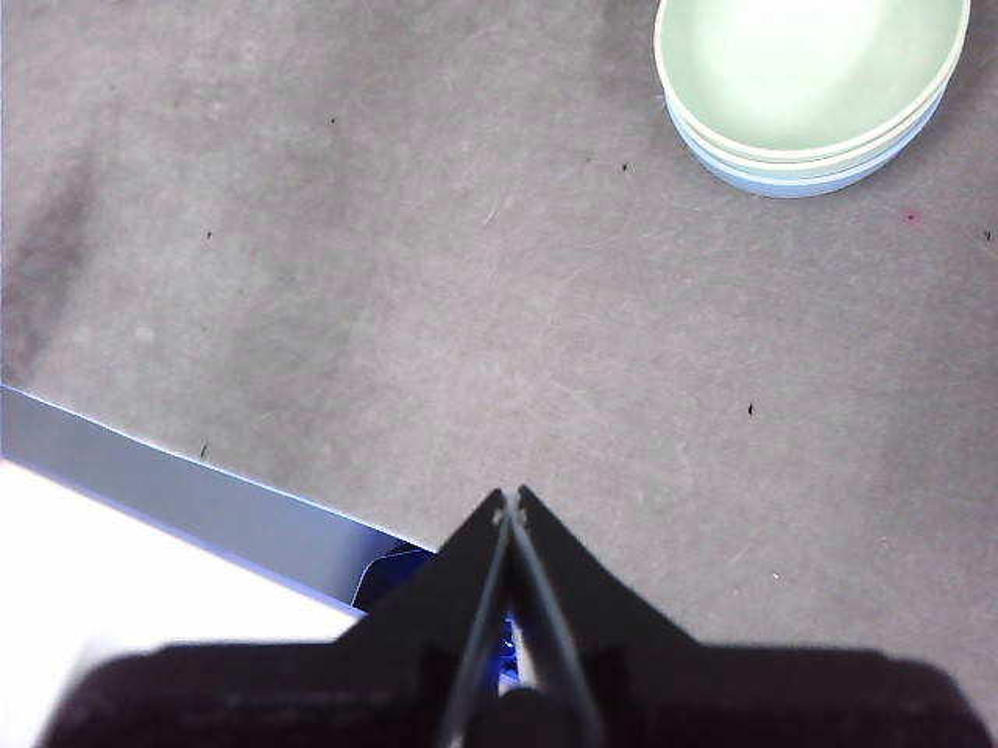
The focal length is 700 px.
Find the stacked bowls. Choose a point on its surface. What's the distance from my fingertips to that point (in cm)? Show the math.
Where the fingertips would meet: pixel (510, 507), depth ≈ 13.4 cm
Stacked bowls: pixel (811, 86), depth ≈ 39.0 cm
Forward = object depth − fingertip depth = 39.0 − 13.4 = 25.6 cm
Right of the fingertips ≈ 16.6 cm
Down from the fingertips ≈ -18.4 cm
Distance = √(forward² + right² + down²) = √(25.6² + 16.6² + (-18.4)²) = 35.6 cm
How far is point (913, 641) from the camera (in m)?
0.33
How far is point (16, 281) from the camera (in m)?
0.55
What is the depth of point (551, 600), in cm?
9.0
